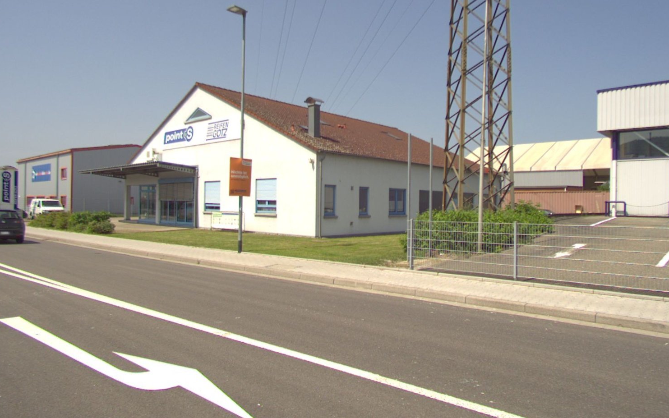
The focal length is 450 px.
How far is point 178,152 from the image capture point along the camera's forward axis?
2920 centimetres

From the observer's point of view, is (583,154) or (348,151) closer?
(348,151)

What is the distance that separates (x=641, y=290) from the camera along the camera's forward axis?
7881mm

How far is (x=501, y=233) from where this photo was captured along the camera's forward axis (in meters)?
13.6

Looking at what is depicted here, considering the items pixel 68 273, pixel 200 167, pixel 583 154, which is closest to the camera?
pixel 68 273

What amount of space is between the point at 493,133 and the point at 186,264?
14755mm

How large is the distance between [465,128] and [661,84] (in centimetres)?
1144

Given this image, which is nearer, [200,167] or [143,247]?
[143,247]

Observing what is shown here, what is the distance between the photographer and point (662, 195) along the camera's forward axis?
22.0m

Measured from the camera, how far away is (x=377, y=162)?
2403cm

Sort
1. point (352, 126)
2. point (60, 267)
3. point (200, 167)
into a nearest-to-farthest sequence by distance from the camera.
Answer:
point (60, 267)
point (200, 167)
point (352, 126)

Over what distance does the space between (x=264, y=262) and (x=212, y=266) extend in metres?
1.41

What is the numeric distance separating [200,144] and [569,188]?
1556 inches

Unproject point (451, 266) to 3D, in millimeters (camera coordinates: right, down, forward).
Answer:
(2809, 1336, 10795)

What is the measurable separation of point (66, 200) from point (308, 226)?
42163 mm

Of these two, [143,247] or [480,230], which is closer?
[480,230]

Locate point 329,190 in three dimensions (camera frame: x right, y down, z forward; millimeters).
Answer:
(-256, -878, 22054)

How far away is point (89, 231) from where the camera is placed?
2442cm

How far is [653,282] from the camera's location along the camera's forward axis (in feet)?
28.3

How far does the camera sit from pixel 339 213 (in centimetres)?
2187

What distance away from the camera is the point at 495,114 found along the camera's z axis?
67.2 feet

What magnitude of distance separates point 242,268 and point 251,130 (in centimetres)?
1364

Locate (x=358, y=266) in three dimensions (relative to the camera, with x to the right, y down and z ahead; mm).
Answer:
(609, 1383, 11161)
